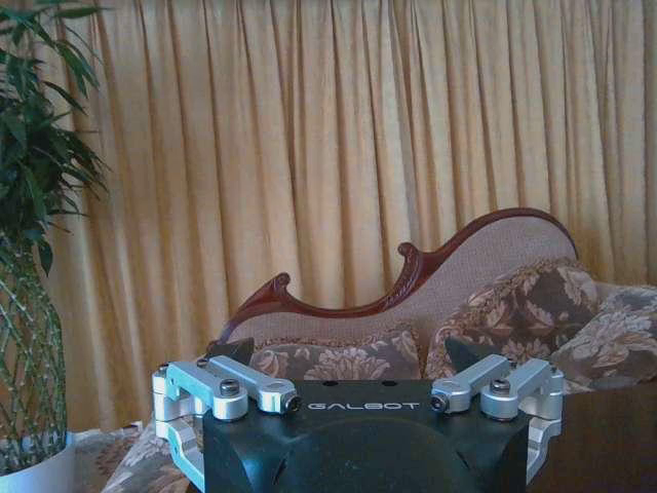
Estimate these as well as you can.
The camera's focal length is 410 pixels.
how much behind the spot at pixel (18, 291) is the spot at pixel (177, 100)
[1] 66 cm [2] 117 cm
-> 1
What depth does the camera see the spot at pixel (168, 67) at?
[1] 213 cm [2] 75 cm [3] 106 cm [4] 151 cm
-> 1
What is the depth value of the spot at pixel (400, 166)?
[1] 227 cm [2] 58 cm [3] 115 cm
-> 1
